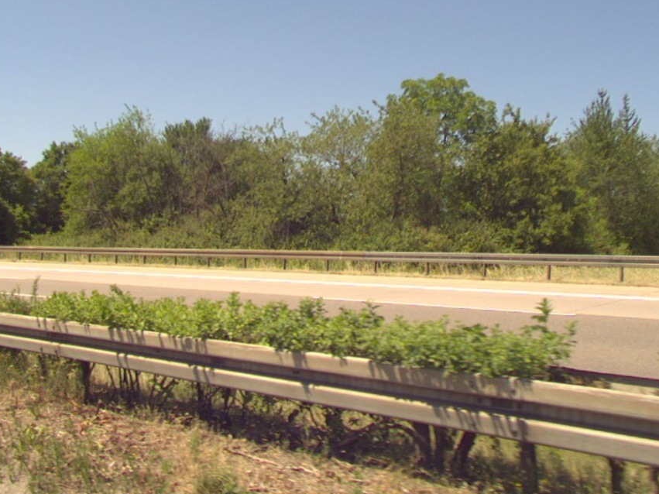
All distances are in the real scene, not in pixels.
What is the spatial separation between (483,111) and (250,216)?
1986 centimetres

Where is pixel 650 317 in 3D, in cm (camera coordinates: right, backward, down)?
(542, -1363, 116)

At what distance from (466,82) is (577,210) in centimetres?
1037

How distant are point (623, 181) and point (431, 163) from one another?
26489mm

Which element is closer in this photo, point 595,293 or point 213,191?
point 595,293

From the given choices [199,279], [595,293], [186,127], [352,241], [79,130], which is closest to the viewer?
[595,293]

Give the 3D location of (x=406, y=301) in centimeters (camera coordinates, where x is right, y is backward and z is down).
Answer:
(164, -1686, 114)

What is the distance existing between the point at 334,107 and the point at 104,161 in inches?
984

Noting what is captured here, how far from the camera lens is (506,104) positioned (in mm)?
50245

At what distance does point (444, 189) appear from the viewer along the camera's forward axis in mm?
43633

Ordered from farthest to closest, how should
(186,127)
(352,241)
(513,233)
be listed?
1. (186,127)
2. (513,233)
3. (352,241)

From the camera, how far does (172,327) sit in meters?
12.5

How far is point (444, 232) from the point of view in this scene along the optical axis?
41.7 meters

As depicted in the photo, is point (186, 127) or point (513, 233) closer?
point (513, 233)

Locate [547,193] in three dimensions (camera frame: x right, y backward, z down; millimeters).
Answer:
(13135, -48040, -3207)

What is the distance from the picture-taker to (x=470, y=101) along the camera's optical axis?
48.6 meters

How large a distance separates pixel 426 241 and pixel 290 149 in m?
8.23

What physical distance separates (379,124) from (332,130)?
194 inches

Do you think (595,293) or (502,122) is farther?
(502,122)

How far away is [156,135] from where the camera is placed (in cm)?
5955

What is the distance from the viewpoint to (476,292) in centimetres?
1916

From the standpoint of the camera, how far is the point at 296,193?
42588 millimetres

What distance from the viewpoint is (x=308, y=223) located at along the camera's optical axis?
138ft
